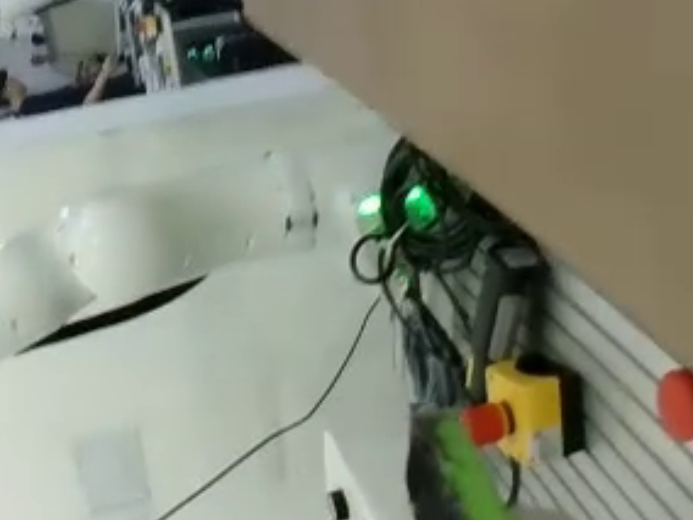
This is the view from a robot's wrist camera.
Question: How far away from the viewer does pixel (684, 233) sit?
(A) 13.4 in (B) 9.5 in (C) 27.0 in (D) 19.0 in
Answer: A

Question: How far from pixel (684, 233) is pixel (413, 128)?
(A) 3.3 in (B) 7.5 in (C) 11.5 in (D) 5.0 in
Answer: C

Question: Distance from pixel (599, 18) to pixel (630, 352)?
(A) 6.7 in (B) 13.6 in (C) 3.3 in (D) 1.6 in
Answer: B

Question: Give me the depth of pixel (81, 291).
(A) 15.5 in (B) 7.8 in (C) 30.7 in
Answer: C

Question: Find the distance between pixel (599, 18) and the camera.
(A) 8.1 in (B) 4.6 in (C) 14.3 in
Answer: C

